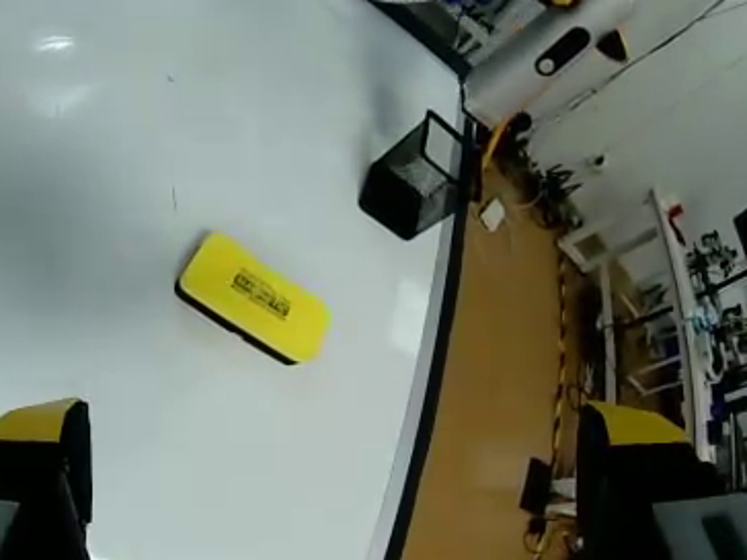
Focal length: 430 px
Depth of the rectangular yellow eraser located at (x=226, y=284) from the viewer (centimeters)?
Answer:
about 28.5 cm
how long is the rectangular yellow eraser located at (x=226, y=284)
(in centimeters)
Answer:
about 11.1 cm
